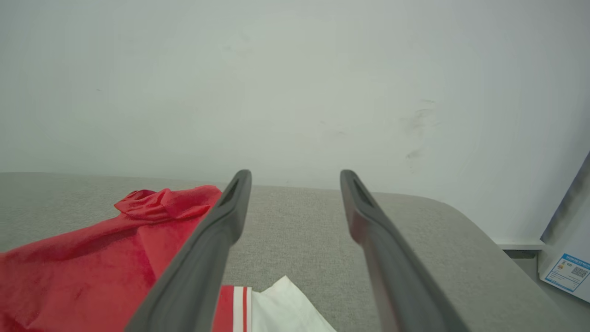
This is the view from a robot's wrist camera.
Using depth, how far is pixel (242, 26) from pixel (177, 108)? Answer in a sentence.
Measured point to point, pixel (242, 26) and pixel (177, 108) are 26.6 centimetres apart.
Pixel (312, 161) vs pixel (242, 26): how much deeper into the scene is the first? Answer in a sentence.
The depth of pixel (312, 161) minus the depth of pixel (242, 26) comes out to 12.1 centimetres.
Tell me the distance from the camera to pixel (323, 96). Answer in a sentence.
The estimated depth of pixel (323, 96) from the camera is 57.2 centimetres.
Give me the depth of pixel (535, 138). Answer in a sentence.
The estimated depth of pixel (535, 138) from the camera is 60.0 centimetres.
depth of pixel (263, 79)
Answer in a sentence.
Pixel (263, 79) appears at a camera distance of 56.0 centimetres.
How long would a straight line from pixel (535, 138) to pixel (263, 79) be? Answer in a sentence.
The segment joining pixel (535, 138) and pixel (263, 79) has a length of 77.0 centimetres.
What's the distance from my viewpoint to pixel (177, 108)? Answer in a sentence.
From the viewpoint of this photo, pixel (177, 108) is 59.3 centimetres away.
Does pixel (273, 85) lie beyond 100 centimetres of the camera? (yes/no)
No.
